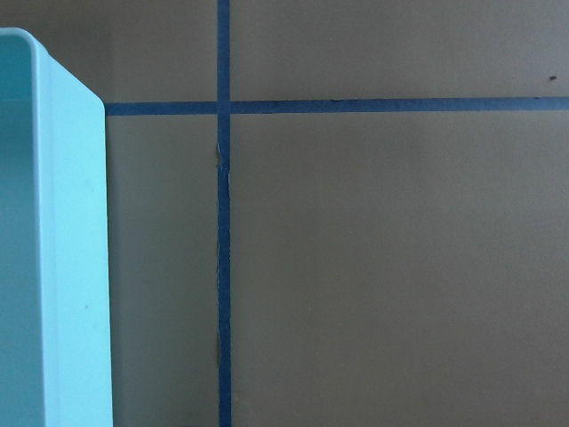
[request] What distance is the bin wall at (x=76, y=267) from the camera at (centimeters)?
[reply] roughly 26.2cm
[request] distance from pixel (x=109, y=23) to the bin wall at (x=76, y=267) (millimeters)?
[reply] roughly 201mm
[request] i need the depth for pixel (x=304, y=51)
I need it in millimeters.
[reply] roughly 329mm
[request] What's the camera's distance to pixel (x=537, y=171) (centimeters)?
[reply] roughly 32.6cm
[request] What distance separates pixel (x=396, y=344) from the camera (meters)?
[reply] roughly 0.328m
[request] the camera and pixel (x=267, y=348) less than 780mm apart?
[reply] yes
